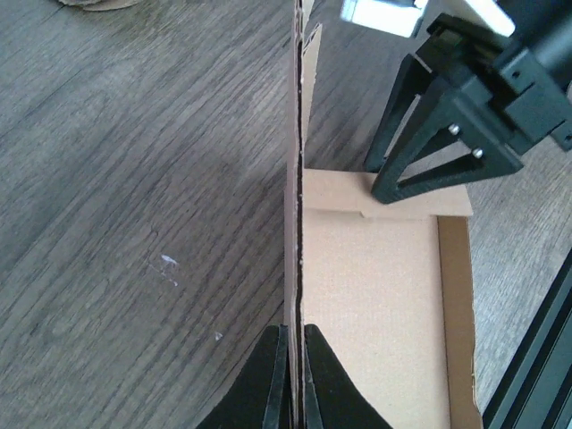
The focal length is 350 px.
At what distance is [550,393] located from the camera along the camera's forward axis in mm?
279

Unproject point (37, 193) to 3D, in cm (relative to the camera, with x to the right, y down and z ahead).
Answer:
(-17.4, -1.7, 23.8)

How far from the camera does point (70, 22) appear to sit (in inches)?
10.16

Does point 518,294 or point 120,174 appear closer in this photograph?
point 120,174

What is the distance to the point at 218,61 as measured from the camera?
27.3cm

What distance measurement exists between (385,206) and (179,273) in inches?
5.90

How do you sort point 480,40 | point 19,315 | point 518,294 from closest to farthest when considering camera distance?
1. point 480,40
2. point 19,315
3. point 518,294

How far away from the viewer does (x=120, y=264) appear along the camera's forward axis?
0.240m

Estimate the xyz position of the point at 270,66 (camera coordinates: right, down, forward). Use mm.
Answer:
(-15, -121, 279)

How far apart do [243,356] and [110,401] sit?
0.090m

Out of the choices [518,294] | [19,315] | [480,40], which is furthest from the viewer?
[518,294]

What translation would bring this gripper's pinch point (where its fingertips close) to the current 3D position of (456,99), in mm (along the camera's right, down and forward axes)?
(79, -91, 71)

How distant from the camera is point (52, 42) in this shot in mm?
254

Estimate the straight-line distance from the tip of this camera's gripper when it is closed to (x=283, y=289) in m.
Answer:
0.162

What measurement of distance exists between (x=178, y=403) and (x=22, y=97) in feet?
0.785

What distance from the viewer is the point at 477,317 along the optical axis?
0.280 metres

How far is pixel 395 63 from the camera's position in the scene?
0.980 ft

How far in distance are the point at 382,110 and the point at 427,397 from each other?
0.736 ft

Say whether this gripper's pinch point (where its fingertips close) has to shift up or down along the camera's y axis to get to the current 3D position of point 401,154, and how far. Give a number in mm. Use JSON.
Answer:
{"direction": "up", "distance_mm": 71}

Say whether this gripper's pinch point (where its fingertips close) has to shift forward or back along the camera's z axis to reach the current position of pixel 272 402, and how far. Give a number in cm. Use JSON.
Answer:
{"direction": "back", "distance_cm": 3.4}

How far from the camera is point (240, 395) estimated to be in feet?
0.193

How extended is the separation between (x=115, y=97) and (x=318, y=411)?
269 mm

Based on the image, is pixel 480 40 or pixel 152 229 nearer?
pixel 480 40

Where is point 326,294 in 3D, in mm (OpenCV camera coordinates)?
(27, 56, 254)

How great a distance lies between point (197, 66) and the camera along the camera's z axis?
26.9 centimetres

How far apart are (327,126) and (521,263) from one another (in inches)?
7.88
